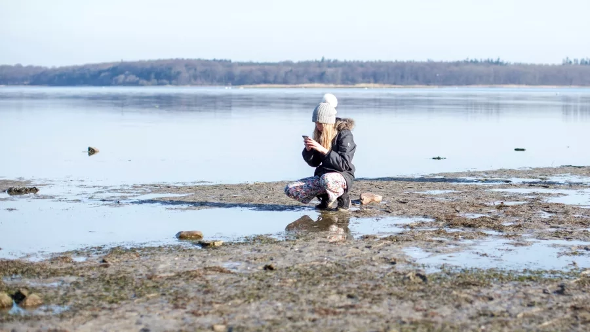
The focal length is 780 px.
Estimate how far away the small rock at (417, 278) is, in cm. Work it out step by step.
Edge pixels: (405, 275), (427, 279)
Real span ~ 17.4 cm
Span in pixels = sqrt((427 - 405)**2 + (279 - 275)**2) = 22 px
Distance = focal length * real span / span in pixels = 780 * 17.4 / 22 = 616.9 cm
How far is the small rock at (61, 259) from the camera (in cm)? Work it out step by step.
Edge pixels: (50, 259), (73, 259)
Real span ~ 20.2 cm
Span in pixels = 73 - 50 = 23 px
Distance = focal length * real span / span in pixels = 780 * 20.2 / 23 = 685.0 cm
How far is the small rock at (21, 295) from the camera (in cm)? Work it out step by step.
Edge pixels: (26, 289), (14, 301)
Real span ~ 11.8 cm
Span in pixels = sqrt((26 - 14)**2 + (301 - 289)**2) = 17 px
Distance = focal length * real span / span in pixels = 780 * 11.8 / 17 = 541.4 cm
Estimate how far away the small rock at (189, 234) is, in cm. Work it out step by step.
Edge pixels: (175, 235), (203, 235)
Real span ~ 27.6 cm
Span in pixels = 203 - 175 = 28 px
Distance = focal length * real span / span in pixels = 780 * 27.6 / 28 = 768.9 cm
